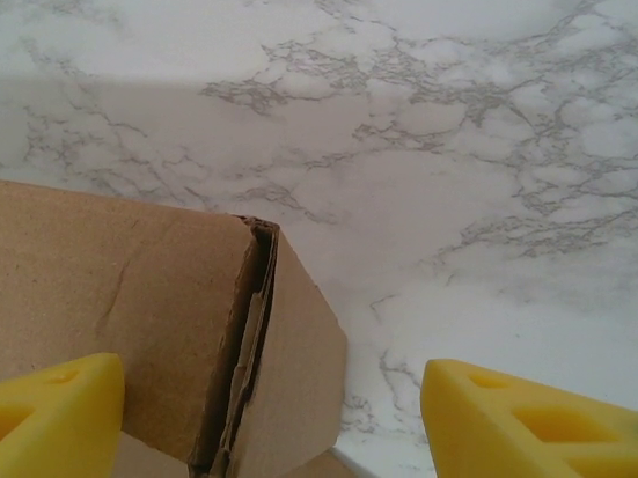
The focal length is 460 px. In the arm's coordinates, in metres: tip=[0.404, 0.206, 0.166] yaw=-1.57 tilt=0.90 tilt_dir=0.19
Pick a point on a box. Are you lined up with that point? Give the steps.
Box: at (26, 278)
Going straight down, the gripper lands at: (295, 387)
Offset right in the picture ≈ -0.060 m
Offset up in the picture ≈ 0.023 m
Picture right, in the arm's axes = (cos(yaw), sin(yaw)) = (cos(-1.57), sin(-1.57)) = (0.001, -1.000)
Picture up, in the arm's axes = (-sin(yaw), cos(yaw)) = (1.000, 0.001)
Move = offset right · picture right + offset up · picture up = -0.060 · (0.001, -1.000) + 0.023 · (1.000, 0.001) = (0.023, 0.060) m
New position = tip + move = (0.404, 0.206) + (0.023, 0.060) = (0.427, 0.266) m
Length of the move = √(0.023² + 0.060²) = 0.064 m
Lined up (within 0.02 m)? 0.064 ≥ 0.02, so no
